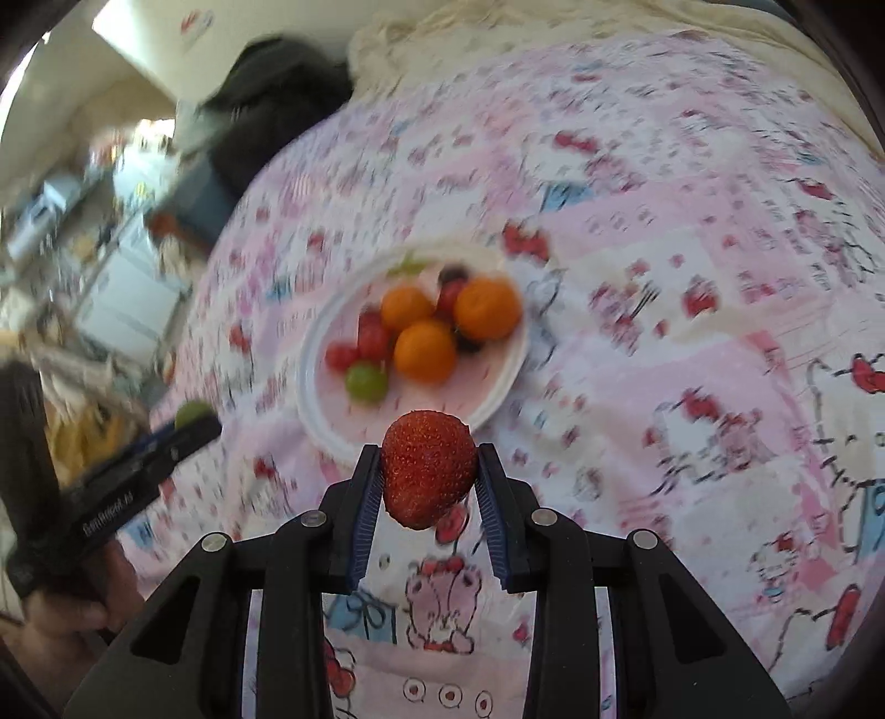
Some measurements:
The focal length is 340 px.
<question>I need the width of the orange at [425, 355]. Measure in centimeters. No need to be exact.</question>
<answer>4 cm</answer>
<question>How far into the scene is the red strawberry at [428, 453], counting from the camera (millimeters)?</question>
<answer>104 mm</answer>
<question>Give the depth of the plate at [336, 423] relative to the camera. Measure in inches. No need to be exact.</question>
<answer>10 in</answer>
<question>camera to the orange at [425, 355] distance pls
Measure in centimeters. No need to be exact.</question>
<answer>22 cm</answer>
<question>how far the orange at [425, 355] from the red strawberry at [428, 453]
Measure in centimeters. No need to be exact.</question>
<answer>12 cm</answer>
